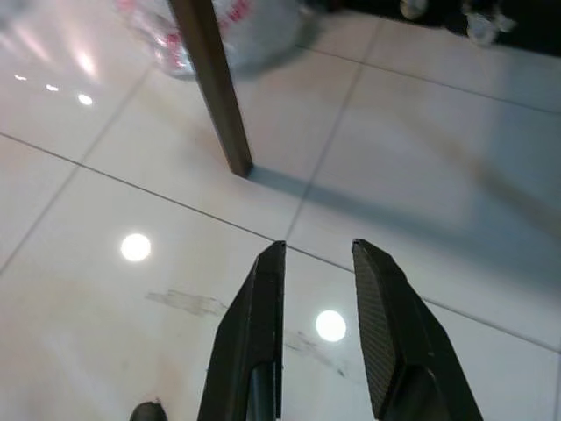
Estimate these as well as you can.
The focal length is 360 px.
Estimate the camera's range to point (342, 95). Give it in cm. 82.5 centimeters.
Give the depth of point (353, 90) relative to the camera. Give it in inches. 32.6 inches.
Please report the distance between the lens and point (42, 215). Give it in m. 0.782 meters.
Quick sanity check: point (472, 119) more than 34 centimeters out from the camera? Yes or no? Yes.
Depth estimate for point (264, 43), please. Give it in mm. 921 millimeters.
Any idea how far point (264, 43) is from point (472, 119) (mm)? 539 millimeters.
